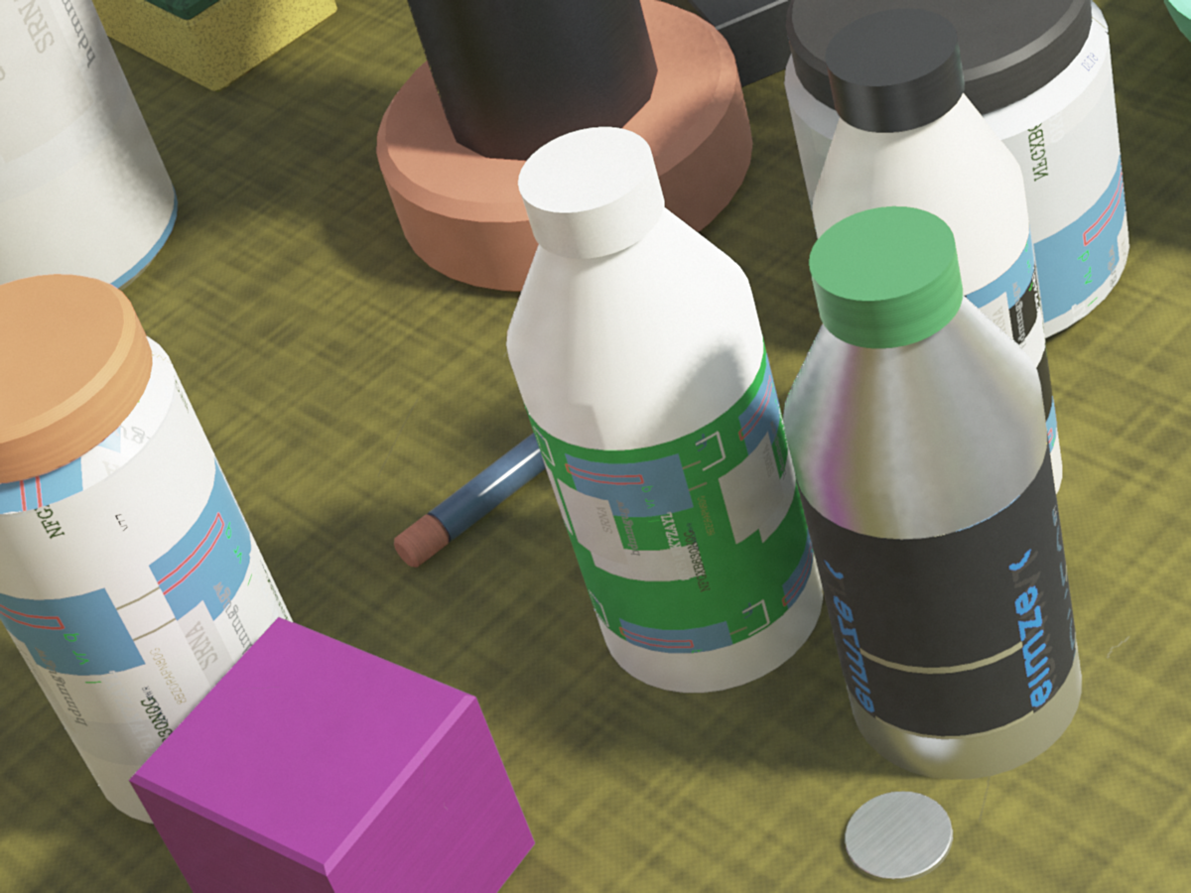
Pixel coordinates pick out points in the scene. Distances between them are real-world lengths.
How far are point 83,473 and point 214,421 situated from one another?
19.8cm

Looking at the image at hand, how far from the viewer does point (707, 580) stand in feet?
1.854

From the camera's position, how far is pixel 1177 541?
0.592 m

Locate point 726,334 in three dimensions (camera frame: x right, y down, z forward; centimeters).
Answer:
(2.9, -2.5, 53.1)

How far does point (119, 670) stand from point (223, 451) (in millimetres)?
160

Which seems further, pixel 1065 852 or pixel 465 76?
pixel 465 76

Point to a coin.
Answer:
[898, 836]

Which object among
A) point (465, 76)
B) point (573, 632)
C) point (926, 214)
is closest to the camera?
point (926, 214)

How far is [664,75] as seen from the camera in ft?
2.401

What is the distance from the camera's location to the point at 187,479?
21.26 inches

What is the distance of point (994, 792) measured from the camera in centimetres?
54.9

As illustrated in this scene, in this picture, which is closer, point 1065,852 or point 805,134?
point 1065,852

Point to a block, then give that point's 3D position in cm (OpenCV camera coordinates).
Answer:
(332, 779), at (-5.8, 7.3, 52.2)

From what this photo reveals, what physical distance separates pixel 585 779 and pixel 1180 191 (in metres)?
0.258

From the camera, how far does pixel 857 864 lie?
0.541 m

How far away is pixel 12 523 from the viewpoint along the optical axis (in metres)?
0.520

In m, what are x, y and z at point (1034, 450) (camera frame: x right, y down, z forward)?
(0.093, 0.001, 0.501)

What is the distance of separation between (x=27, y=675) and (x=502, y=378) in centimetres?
16.1

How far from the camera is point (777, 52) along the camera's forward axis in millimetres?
775
